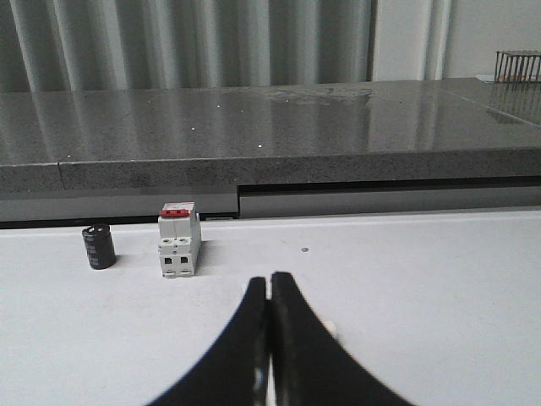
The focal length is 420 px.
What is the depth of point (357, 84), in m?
1.065
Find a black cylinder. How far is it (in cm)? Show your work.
Position in the image: (96, 236)
Edge pixels: (94, 225), (104, 268)
Size in pixels = √((104 - 94)² + (268 - 225)²) = 44 px
Real size ≈ 5.1 cm
Distance = focal length × real size / size in pixels = 420 × 5.1 / 44 = 48.7 cm
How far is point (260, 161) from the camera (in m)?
0.547
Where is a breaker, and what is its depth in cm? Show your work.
Position in the image: (179, 245)
Edge pixels: (179, 203), (179, 276)
Size in pixels = 276 - 203 = 73 px
Real size ≈ 8.2 cm
Distance = focal length × real size / size in pixels = 420 × 8.2 / 73 = 47.2 cm
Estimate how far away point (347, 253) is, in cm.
50.4
